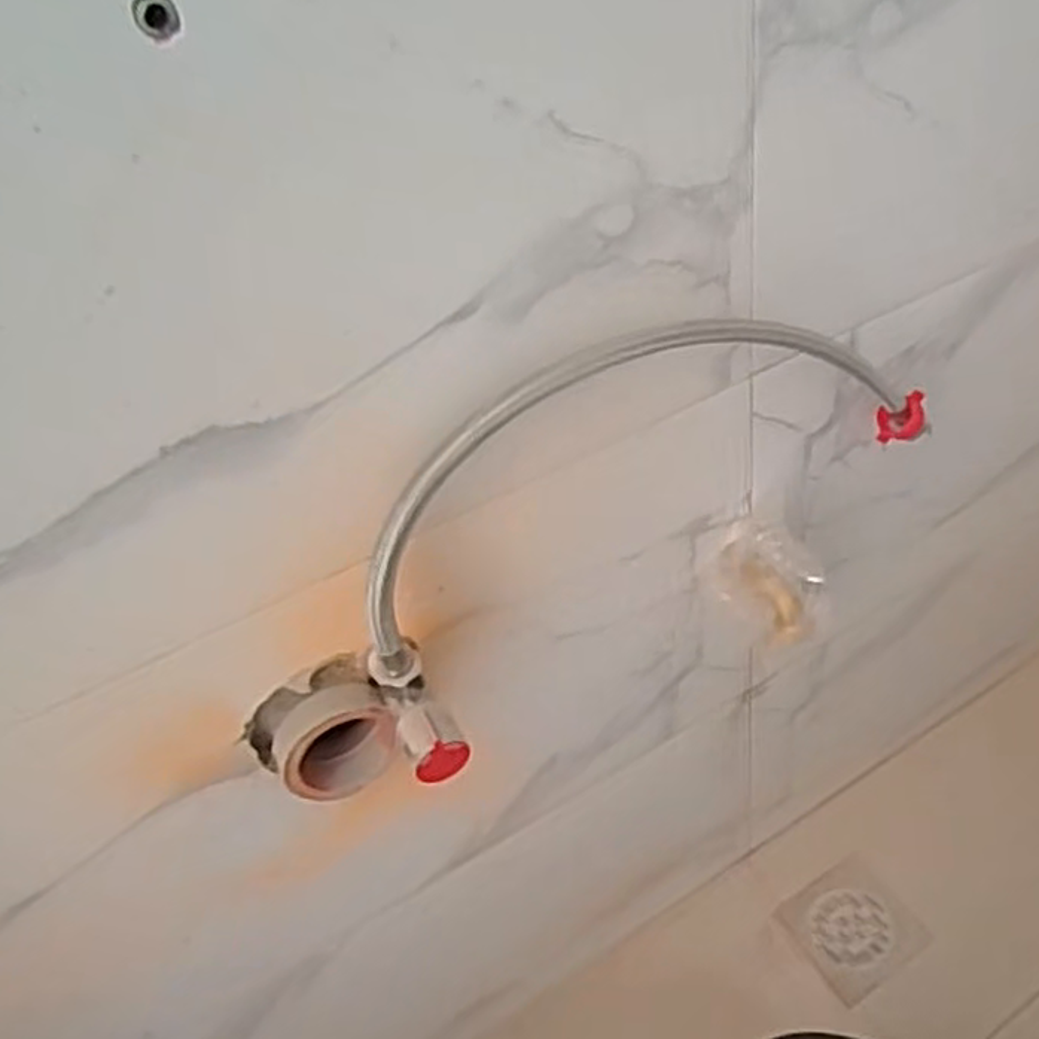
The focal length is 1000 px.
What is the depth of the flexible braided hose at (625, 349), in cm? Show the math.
Edge pixels: (367, 659), (915, 394)
Physical size ≈ 32.1 cm
Size in the image = sqrt((915 - 367)^2 + (659 - 394)^2) = 609 px
Distance from the camera = focal length * physical size / size in the image = 1000 * 32.1 / 609 = 52.7 cm
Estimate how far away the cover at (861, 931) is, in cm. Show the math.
Edge pixels: (809, 882), (889, 979)
Physical size ≈ 10.9 cm
Size in the image = sqrt((889 - 809)^2 + (979 - 882)^2) = 126 px
Distance from the camera = focal length * physical size / size in the image = 1000 * 10.9 / 126 = 86.5 cm
